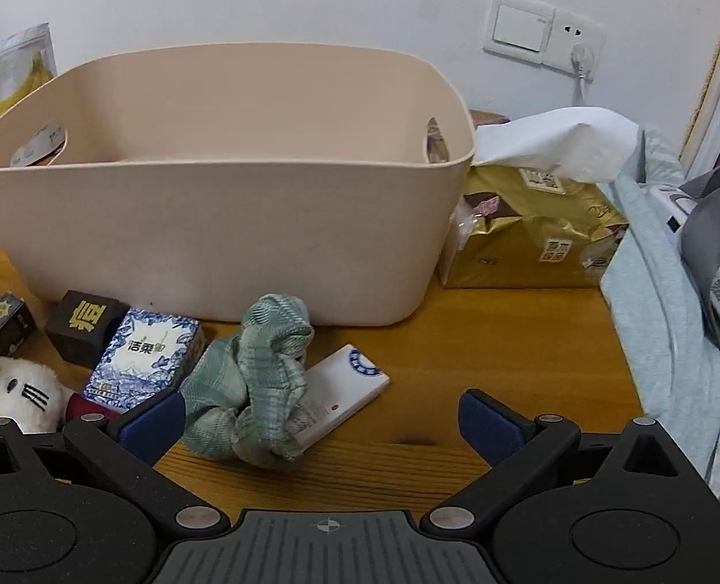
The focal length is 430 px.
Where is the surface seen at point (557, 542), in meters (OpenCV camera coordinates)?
(0.029, 0.036, 0.049)

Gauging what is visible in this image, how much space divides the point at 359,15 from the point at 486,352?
445mm

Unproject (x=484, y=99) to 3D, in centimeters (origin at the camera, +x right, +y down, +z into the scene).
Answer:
(17.8, -26.7, 54.0)

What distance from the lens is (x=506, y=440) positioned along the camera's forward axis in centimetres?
10.3

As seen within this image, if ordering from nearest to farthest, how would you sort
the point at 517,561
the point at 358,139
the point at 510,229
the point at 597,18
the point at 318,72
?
the point at 517,561 < the point at 510,229 < the point at 318,72 < the point at 358,139 < the point at 597,18

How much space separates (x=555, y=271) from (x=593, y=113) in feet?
0.377

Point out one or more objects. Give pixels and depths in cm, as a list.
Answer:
- white packet [349,384]: 21.4 cm

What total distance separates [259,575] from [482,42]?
1.946ft

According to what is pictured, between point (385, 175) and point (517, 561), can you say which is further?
point (385, 175)

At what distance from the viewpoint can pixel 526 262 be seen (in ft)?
0.893

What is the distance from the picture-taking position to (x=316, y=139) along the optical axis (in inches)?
13.86

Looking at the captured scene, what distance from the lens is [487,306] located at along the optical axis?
282mm

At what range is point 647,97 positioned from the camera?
502 mm

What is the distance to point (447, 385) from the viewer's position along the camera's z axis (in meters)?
0.235

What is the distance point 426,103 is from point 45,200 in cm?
25.5

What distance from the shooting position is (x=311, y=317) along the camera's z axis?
23.7 centimetres

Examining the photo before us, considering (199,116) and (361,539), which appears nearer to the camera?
(361,539)

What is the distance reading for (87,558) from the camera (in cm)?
4.0
